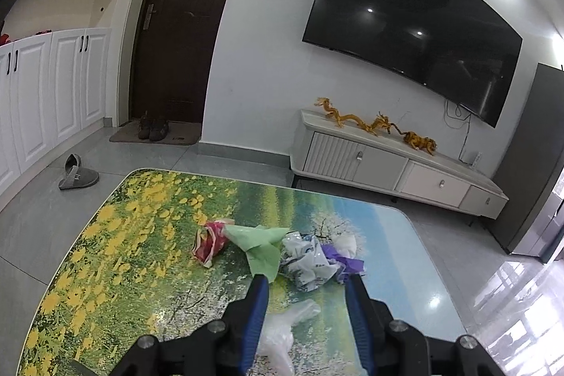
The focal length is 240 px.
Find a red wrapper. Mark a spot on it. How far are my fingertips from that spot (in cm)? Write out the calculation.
Where the fingertips would meet: at (306, 280), depth ≈ 13.1 cm
Red wrapper: at (210, 243), depth ≈ 27.5 cm
Forward = object depth - fingertip depth = 27.5 - 13.1 = 14.4 cm
Right of the fingertips ≈ -11.7 cm
Down from the fingertips ≈ -0.3 cm
Total distance = √(forward² + right² + down²) = √(14.4² + (-11.7)² + (-0.3)²) = 18.6 cm
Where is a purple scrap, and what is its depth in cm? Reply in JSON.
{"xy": [345, 262], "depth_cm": 29.8}
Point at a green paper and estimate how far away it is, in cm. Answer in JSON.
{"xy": [263, 248], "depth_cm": 27.6}
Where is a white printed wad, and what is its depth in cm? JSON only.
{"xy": [308, 264], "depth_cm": 27.0}
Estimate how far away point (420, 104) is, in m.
1.361
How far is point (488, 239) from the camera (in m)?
1.653
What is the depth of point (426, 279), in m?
0.358
